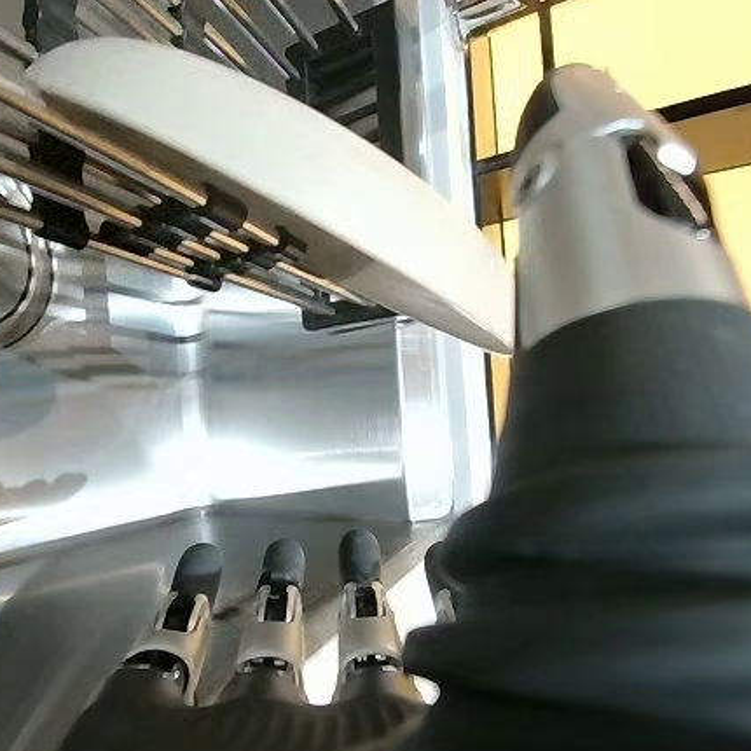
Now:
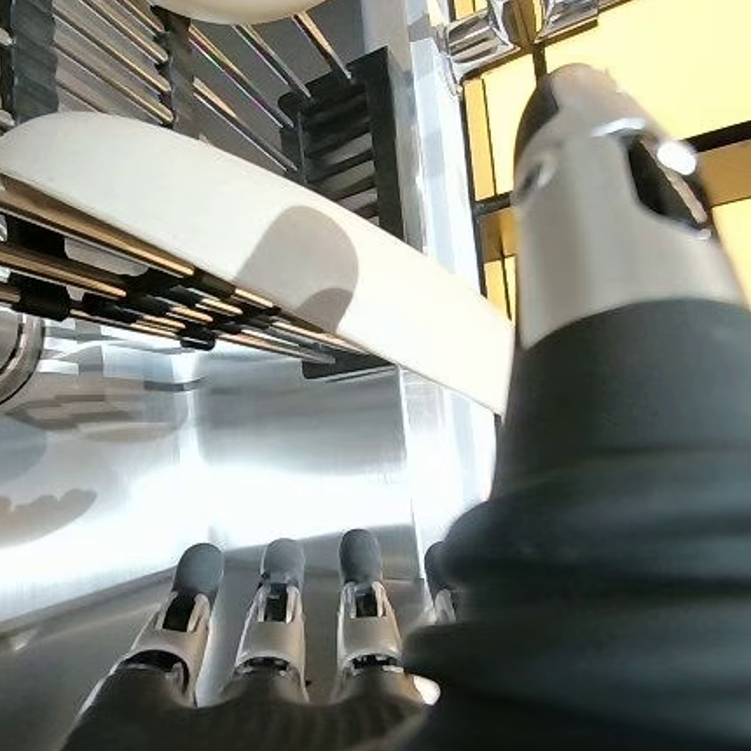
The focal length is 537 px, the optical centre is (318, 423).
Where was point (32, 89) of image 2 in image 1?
[54, 24]
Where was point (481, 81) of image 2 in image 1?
[486, 38]
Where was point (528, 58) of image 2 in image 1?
[534, 17]
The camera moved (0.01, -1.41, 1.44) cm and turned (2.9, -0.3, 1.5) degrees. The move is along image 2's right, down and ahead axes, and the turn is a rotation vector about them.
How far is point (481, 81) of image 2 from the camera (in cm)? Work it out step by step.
Same point in image 1: (486, 38)
Lens distortion: small
Corrected for the turn = (486, 38) rotated by (-2.9, 0.3, -1.5) degrees = (474, 73)
Disparity in y = 73 − 81 = -8 px, too small to triangulate
Depth ≈ 40.8 cm
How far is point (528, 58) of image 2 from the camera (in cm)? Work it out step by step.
Same point in image 1: (534, 17)
Lens distortion: small
Corrected for the turn = (534, 17) rotated by (-2.9, 0.3, -1.5) degrees = (519, 52)
Disparity in x = 519 − 528 = -9 px, too small to triangulate
Depth ≈ 39.5 cm
